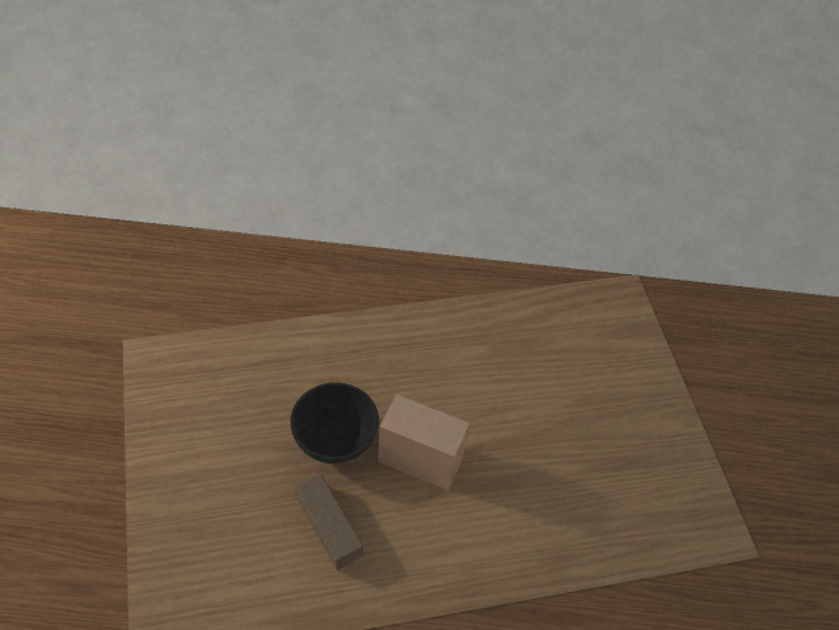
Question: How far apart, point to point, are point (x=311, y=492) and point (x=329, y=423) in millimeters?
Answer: 98mm

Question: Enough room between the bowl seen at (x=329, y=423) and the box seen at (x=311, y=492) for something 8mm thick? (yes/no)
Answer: yes

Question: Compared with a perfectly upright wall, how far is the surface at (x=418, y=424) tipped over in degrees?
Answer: 90°

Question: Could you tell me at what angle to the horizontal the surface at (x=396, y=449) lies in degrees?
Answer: 90°

